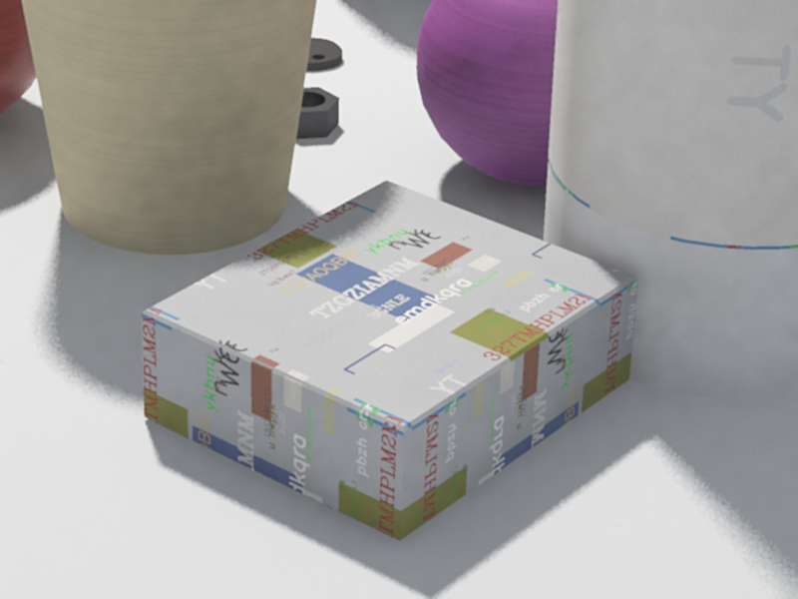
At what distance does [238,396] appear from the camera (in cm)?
54.7

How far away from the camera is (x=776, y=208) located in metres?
0.562

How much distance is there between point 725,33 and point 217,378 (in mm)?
135

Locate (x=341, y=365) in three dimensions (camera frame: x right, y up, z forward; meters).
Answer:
(-0.012, -0.014, 0.539)

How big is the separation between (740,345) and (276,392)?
0.114 m

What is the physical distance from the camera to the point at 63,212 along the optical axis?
2.161ft

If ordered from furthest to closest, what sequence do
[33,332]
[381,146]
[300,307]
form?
1. [381,146]
2. [33,332]
3. [300,307]

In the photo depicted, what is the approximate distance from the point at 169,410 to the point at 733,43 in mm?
151

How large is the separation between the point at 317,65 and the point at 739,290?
0.209 m

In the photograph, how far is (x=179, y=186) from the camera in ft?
2.061

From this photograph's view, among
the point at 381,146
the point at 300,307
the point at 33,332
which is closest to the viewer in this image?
the point at 300,307

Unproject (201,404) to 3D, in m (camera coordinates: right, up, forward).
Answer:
(-0.044, -0.024, 0.557)

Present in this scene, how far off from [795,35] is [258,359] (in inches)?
5.37

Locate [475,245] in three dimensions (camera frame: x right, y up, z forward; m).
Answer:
(0.018, 0.013, 0.589)

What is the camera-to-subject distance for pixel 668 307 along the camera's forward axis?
1.900ft

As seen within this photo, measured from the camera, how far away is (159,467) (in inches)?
21.85

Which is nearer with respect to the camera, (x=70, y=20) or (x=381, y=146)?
(x=70, y=20)

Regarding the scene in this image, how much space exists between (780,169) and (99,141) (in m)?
0.174

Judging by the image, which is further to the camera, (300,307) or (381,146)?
(381,146)

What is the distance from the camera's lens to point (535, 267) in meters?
0.580

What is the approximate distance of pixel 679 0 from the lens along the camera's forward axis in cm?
54.3

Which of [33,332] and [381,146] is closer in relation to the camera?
[33,332]

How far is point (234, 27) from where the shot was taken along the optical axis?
0.605 meters
